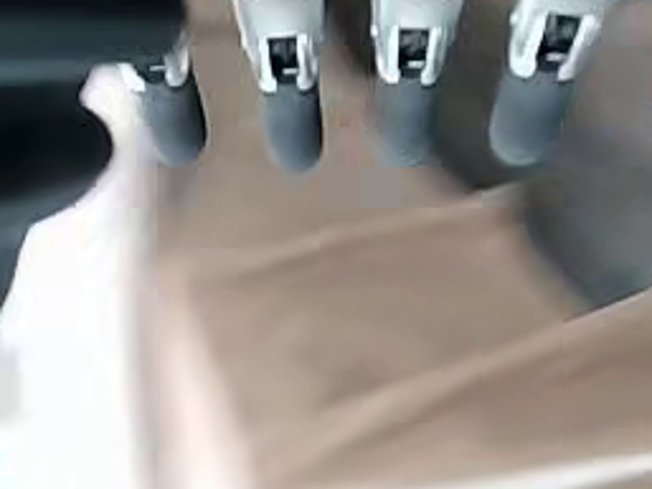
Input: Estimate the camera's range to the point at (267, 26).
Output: 15.0 cm.
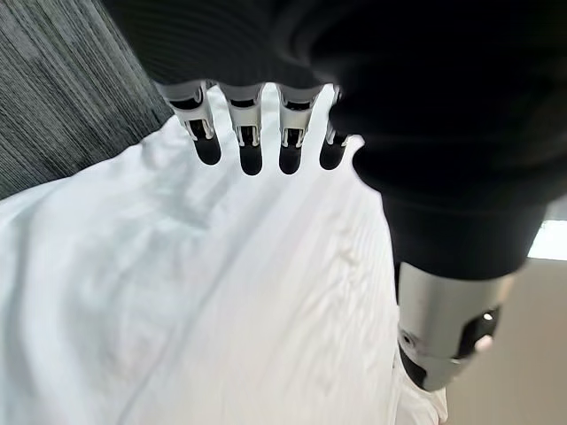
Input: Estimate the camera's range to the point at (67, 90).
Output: 52.2 cm.
